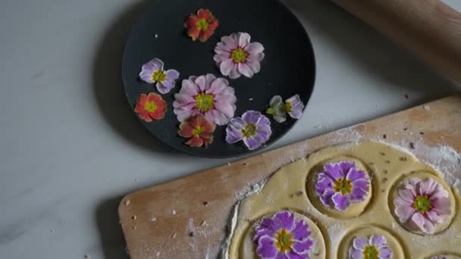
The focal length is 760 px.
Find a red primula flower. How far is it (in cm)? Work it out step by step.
Pixel: (197, 131)
Edges: (179, 126), (212, 135)
Size in the image = √((212 - 179)² + (135 - 126)²) = 34 px
True size ≈ 2.8 cm
Distance = focal length · true size / size in the image = 760 · 2.8 / 34 = 62.6 cm
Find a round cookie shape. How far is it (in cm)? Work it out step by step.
Pixel: (421, 203)
Edges: (393, 185), (450, 221)
Size in the image = √((450 - 393)² + (221 - 185)²) = 67 px
True size ≈ 5.5 cm
Distance = focal length · true size / size in the image = 760 · 5.5 / 67 = 62.4 cm
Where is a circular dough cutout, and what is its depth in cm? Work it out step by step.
Pixel: (331, 210)
Edges: (308, 173), (366, 206)
Size in the image = √((366 - 308)² + (206 - 173)²) = 67 px
True size ≈ 5.4 cm
Distance = focal length · true size / size in the image = 760 · 5.4 / 67 = 61.3 cm
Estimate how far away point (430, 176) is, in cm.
62.0
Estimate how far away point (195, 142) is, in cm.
62.7
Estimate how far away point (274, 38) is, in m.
0.657
